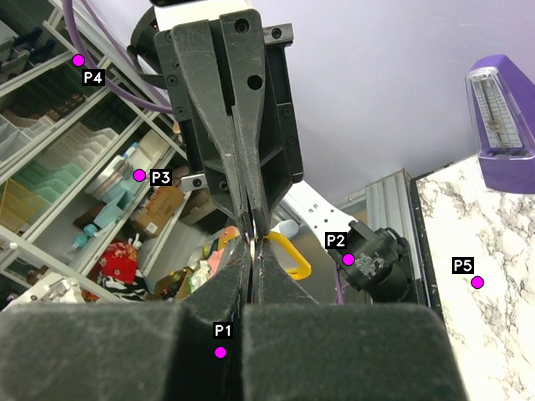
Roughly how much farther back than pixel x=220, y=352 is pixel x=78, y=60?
217 centimeters.
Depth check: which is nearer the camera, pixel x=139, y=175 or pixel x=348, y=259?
Pixel x=348, y=259.
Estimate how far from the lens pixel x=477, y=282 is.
45 centimeters.
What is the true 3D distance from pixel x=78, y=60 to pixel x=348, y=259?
250 centimeters.
